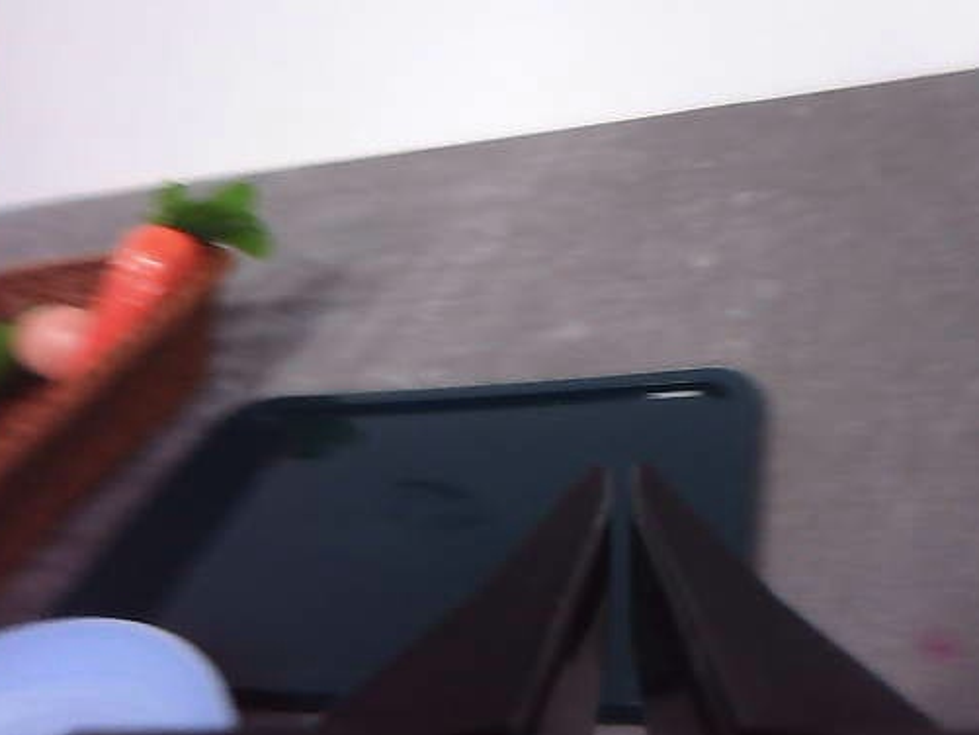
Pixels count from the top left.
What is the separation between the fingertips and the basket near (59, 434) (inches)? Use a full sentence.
The distance separating the basket near (59, 434) from the fingertips is 14.0 in.
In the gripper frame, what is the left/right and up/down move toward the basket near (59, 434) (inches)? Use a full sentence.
The gripper should go 9.5 in to the left and 5.1 in down.
